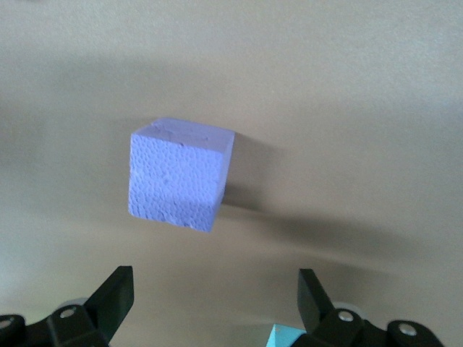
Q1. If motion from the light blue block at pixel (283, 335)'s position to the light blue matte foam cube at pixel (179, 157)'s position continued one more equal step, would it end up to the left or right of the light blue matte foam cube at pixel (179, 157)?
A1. left

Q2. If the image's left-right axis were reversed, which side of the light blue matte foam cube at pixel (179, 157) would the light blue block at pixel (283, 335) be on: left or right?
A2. left

